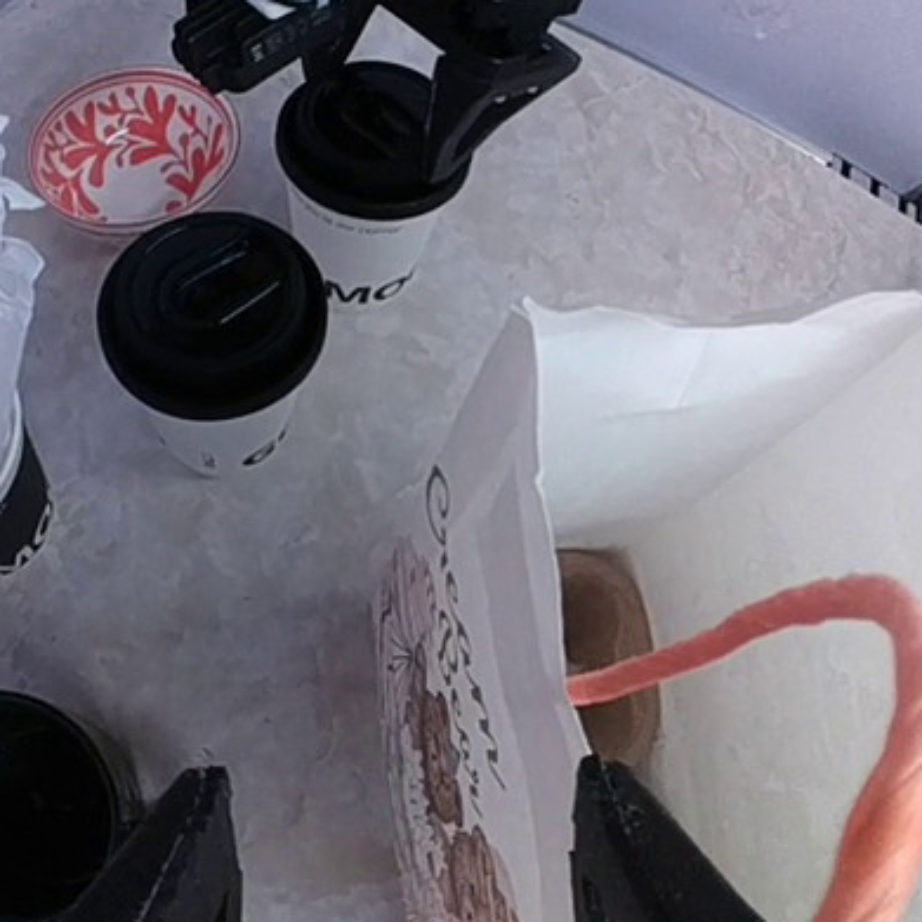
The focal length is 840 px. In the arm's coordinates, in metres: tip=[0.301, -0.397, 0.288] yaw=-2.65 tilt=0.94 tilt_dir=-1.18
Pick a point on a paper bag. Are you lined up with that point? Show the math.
Paper bag: pixel (755, 461)
Going straight down, the gripper lands at: (320, 796)
Gap right in the picture ≈ 0.124 m
Gap up in the picture ≈ 0.091 m
Picture right, in the arm's axes = (cos(yaw), sin(yaw)) = (cos(-2.65), sin(-2.65)) = (-0.882, -0.472)
Picture up, in the arm's axes = (-sin(yaw), cos(yaw)) = (0.472, -0.882)
Move = gap right × picture right + gap up × picture up = 0.124 × (-0.882, -0.472) + 0.091 × (0.472, -0.882) = (-0.066, -0.139) m
Goal = tip + move = (0.301, -0.397) + (-0.066, -0.139) = (0.235, -0.536) m
Length of the move = √((-0.066)² + (-0.139)²) = 0.154 m
Lined up (within 0.02 m)? 0.154 ≥ 0.02, so no
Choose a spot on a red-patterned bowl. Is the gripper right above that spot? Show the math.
Red-patterned bowl: pixel (137, 147)
Going straight down, the gripper lands at: (320, 796)
Gap right in the picture ≈ -0.115 m
Gap up in the picture ≈ 0.341 m
Picture right, in the arm's axes = (cos(yaw), sin(yaw)) = (cos(-2.65), sin(-2.65)) = (-0.882, -0.472)
Picture up, in the arm's axes = (-sin(yaw), cos(yaw)) = (0.472, -0.882)
Move = gap right × picture right + gap up × picture up = -0.115 × (-0.882, -0.472) + 0.341 × (0.472, -0.882) = (0.262, -0.246) m
Goal = tip + move = (0.301, -0.397) + (0.262, -0.246) = (0.563, -0.643) m
Length of the move = √(0.262² + (-0.246)²) = 0.359 m
Lined up (within 0.02 m)? 0.359 ≥ 0.02, so no
